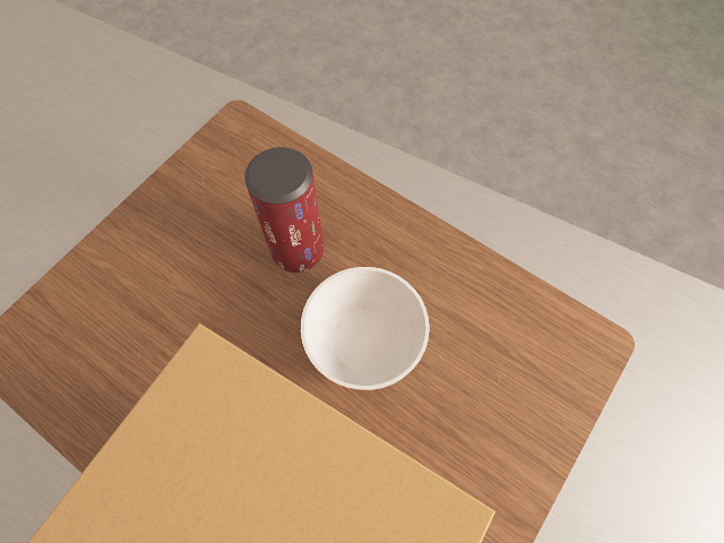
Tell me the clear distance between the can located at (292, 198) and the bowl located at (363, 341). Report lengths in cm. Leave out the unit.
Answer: 3.5
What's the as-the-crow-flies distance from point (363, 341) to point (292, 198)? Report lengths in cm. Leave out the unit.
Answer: 15.6
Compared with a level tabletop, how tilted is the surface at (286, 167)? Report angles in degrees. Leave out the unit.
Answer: 0
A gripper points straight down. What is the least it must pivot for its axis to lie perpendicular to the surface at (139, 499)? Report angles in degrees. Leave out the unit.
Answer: 0
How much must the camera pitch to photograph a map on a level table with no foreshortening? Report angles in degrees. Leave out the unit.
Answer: 25
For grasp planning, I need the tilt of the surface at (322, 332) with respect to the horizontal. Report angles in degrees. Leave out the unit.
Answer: 49
